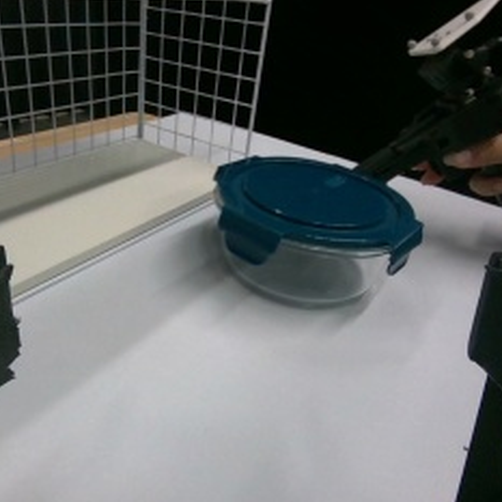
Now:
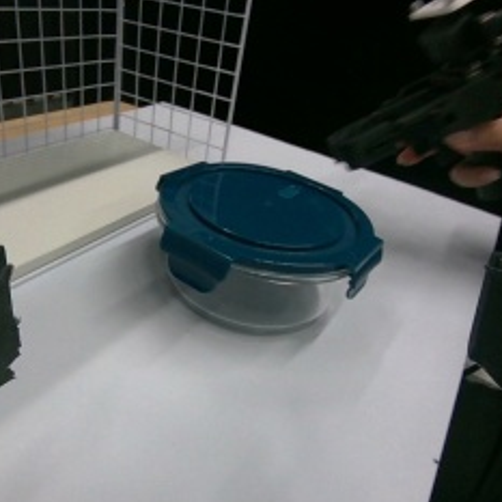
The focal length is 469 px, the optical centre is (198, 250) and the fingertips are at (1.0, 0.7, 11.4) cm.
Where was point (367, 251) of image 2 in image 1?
[407, 231]
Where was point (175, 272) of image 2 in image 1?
[231, 247]
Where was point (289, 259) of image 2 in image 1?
[335, 236]
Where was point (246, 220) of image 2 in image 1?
[295, 204]
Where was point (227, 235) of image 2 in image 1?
[278, 216]
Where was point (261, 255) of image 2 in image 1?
[310, 232]
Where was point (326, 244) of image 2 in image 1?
[369, 224]
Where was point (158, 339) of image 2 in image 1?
[213, 312]
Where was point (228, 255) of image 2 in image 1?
[279, 231]
